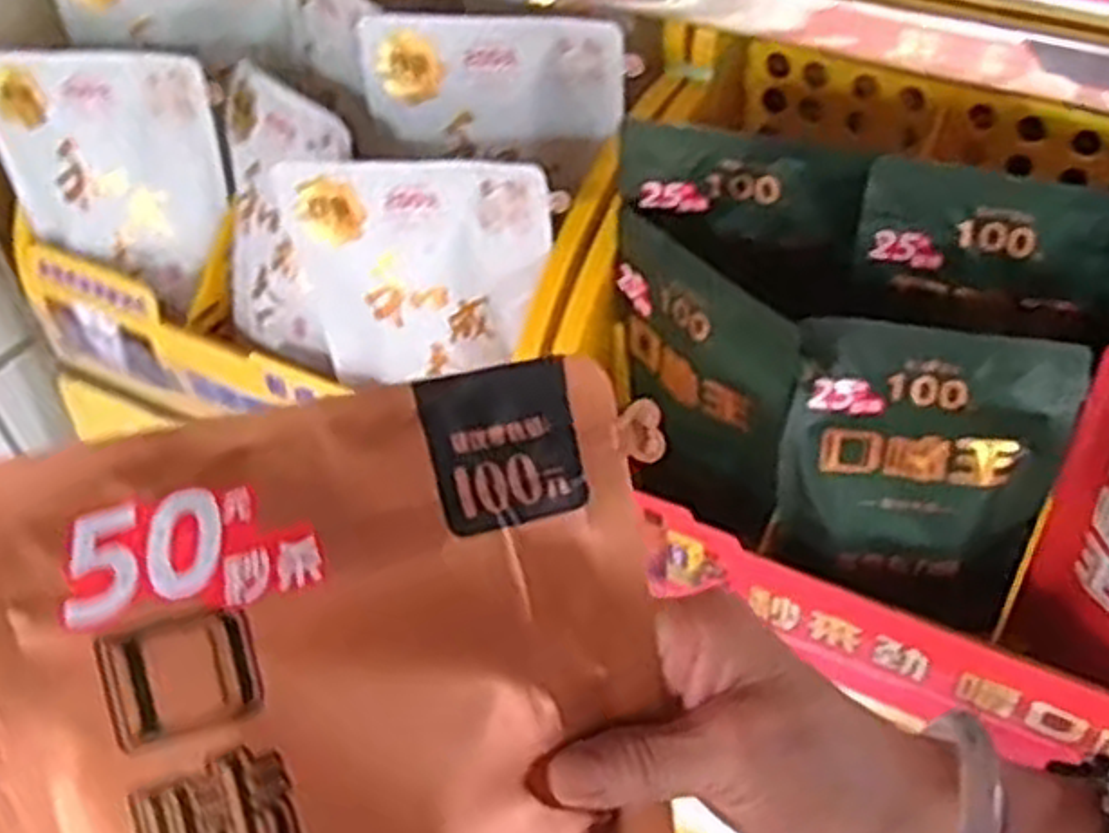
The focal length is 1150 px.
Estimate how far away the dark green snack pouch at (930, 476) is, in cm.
67.0
